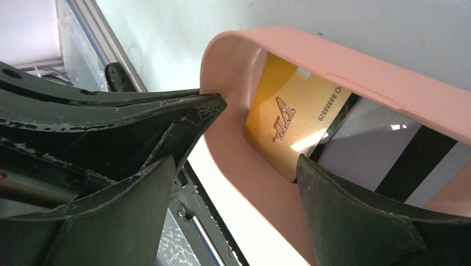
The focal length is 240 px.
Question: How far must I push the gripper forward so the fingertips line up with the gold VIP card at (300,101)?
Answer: 1.9 cm

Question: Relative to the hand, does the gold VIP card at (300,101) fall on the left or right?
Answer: right

